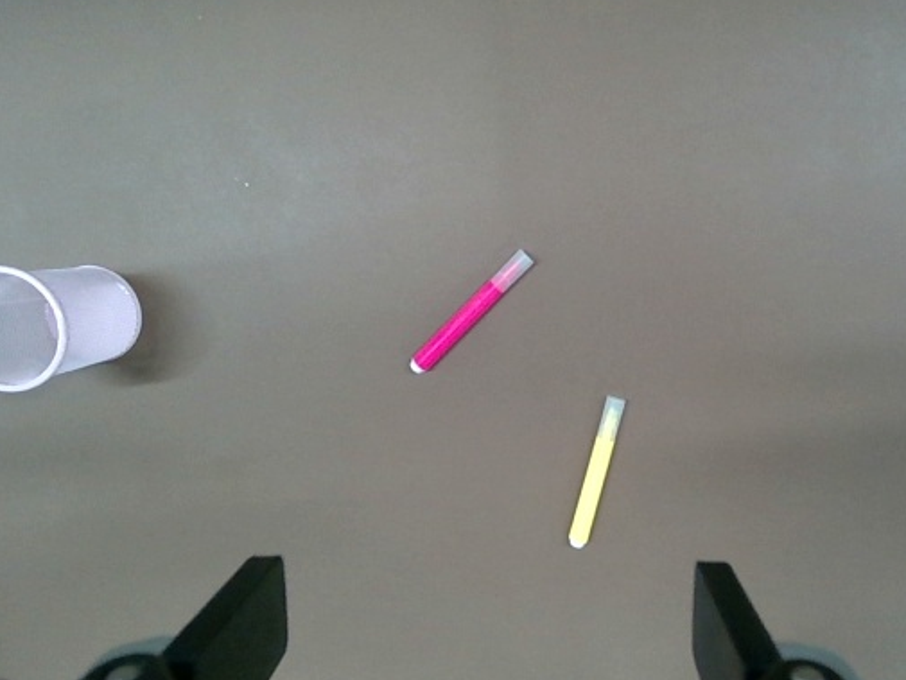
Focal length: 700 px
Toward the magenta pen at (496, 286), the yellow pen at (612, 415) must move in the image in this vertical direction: up.
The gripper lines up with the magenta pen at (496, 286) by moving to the left.
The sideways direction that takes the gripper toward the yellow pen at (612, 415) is right.
